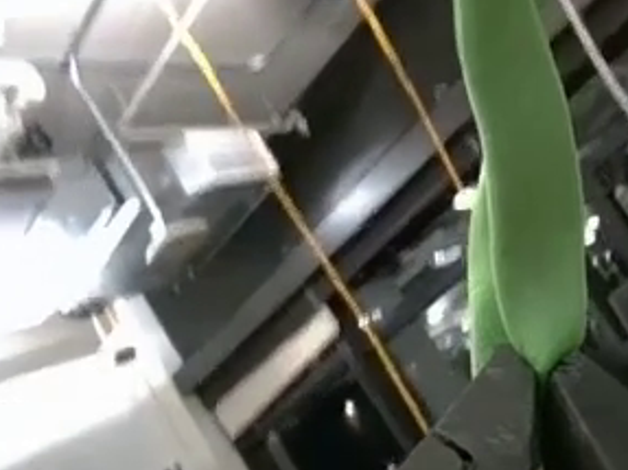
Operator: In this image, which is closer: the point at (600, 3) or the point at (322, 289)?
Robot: the point at (600, 3)
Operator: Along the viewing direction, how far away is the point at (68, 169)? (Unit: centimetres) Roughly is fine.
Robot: 342 cm
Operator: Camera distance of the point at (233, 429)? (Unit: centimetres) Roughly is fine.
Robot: 482 cm
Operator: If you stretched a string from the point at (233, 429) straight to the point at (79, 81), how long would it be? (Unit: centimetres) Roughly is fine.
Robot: 247 cm
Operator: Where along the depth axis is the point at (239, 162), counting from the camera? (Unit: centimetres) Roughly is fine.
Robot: 391 cm
